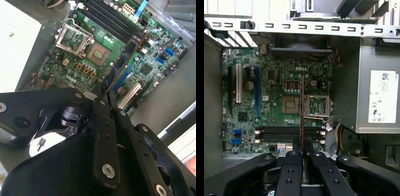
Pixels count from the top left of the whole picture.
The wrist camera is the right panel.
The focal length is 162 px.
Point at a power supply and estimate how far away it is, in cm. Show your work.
Pixel: (382, 96)
Endpoints: (370, 132), (374, 40)
Size in the image = sqrt((374 - 370)^2 + (132 - 40)^2) = 92 px
Real size ≈ 13.6 cm
Depth = focal length * real size / size in the image = 162 * 13.6 / 92 = 23.9 cm
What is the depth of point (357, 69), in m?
0.239
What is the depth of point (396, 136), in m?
0.270
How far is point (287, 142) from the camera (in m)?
0.384
